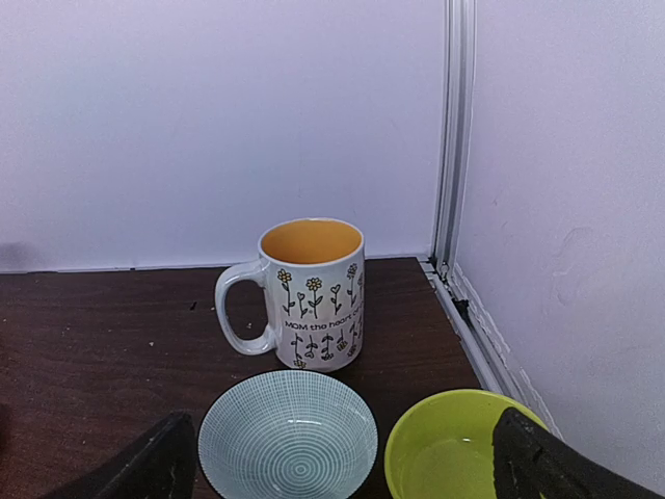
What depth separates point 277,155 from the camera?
0.451 meters

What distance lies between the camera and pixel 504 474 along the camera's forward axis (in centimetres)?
8.0

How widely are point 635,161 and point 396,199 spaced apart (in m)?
0.341

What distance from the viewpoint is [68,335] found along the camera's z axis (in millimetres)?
336

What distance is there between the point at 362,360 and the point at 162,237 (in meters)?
0.352

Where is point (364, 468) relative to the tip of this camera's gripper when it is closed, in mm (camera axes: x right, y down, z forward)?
(14, 72, 83)

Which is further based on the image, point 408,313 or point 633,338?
point 408,313

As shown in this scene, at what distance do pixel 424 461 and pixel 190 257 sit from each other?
1.415ft

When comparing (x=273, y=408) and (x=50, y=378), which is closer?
(x=273, y=408)

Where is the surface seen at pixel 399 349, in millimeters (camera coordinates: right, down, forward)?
(61, 101, 335)

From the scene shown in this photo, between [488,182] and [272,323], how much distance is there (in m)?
0.293

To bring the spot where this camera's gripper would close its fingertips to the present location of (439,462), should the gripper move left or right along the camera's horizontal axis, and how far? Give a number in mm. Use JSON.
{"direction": "right", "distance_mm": 69}

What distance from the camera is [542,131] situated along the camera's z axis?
271 millimetres

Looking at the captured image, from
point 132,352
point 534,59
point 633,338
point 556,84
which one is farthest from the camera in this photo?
point 132,352

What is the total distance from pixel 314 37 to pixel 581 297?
40.7 centimetres

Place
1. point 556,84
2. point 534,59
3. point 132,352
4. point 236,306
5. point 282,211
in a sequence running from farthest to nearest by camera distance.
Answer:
point 282,211, point 236,306, point 132,352, point 534,59, point 556,84

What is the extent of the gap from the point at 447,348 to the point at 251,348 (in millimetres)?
189

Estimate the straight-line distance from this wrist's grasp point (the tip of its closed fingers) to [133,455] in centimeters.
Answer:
5.8

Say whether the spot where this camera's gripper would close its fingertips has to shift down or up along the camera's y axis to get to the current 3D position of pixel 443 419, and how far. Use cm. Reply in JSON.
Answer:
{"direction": "down", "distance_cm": 6.6}

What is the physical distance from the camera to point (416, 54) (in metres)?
0.405

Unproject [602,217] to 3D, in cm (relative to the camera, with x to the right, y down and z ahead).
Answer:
(19.3, -2.2, 20.7)

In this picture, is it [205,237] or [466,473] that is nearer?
[466,473]

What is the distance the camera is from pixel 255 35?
381 mm

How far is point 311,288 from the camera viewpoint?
0.256 m

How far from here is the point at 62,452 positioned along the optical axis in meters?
0.201

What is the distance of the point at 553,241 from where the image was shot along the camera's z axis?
0.272m

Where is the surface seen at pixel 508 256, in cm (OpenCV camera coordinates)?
(18.7, 1.0, 35.5)
